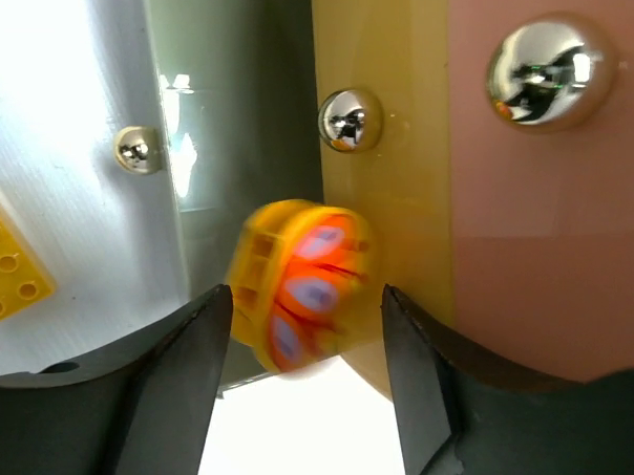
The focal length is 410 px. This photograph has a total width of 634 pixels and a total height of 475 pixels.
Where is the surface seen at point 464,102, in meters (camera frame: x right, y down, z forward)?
(0.039, -0.036, 0.109)

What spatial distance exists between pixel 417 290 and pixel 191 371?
7.5cm

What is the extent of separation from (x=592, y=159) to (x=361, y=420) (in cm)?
29.8

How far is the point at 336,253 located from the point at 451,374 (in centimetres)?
8.1

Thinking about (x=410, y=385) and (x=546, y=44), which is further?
(x=410, y=385)

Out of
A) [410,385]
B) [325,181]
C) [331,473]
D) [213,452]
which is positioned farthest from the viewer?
[331,473]

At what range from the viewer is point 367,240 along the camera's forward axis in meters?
0.15

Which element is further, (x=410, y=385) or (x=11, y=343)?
(x=11, y=343)

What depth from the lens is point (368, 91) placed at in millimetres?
143

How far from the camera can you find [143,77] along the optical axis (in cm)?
23.8

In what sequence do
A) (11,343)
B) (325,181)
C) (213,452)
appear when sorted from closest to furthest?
(325,181) < (11,343) < (213,452)

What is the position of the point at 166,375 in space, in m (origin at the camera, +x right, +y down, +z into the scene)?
(-0.033, 0.030, 0.088)

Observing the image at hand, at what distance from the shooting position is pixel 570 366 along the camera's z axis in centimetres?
9.4

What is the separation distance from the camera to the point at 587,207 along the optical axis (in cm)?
8.6

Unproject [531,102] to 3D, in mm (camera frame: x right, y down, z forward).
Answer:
(43, -27, 83)

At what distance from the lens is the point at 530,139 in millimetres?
94

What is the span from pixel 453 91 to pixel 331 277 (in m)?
0.07

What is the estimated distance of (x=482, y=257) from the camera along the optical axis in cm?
11.2

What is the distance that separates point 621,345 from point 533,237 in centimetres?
2.9

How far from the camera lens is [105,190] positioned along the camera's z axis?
0.23 metres

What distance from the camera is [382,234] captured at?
148mm

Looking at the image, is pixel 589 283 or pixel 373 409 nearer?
pixel 589 283

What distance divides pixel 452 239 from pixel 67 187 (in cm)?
20.9
